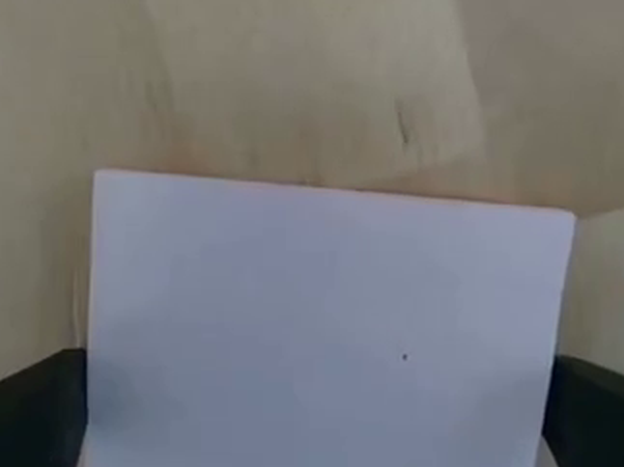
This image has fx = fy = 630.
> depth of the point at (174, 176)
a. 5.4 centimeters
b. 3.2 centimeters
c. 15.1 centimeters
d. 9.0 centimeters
d
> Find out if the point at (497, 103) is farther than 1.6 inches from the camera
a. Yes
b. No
a
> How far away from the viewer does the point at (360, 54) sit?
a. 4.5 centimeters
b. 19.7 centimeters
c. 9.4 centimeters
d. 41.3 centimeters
c
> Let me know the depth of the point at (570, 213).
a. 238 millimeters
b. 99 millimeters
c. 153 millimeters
b
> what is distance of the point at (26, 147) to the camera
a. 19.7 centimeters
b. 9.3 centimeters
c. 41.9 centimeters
b
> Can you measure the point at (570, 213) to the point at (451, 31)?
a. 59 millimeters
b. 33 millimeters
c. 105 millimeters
b
